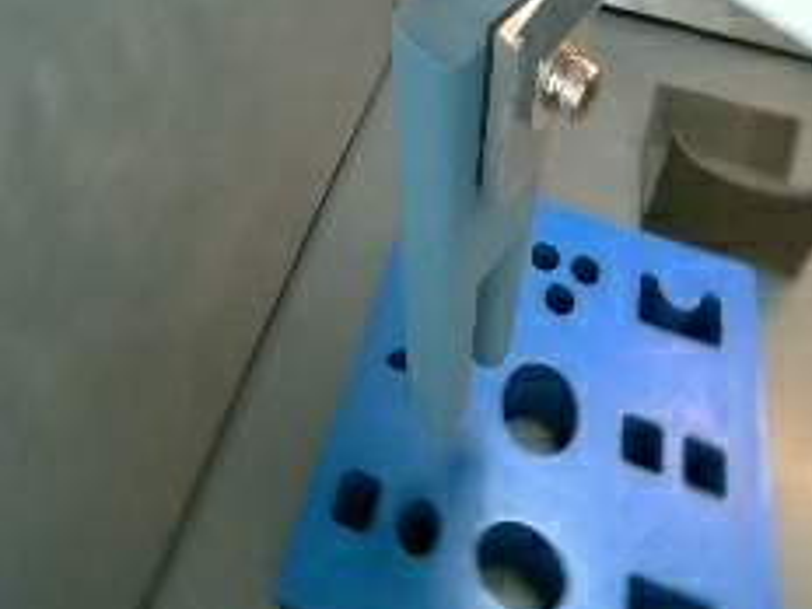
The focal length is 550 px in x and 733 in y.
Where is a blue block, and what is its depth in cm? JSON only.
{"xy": [610, 477], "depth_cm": 28.4}
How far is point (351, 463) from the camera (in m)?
0.28
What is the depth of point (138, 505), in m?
0.29
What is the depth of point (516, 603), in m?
0.29
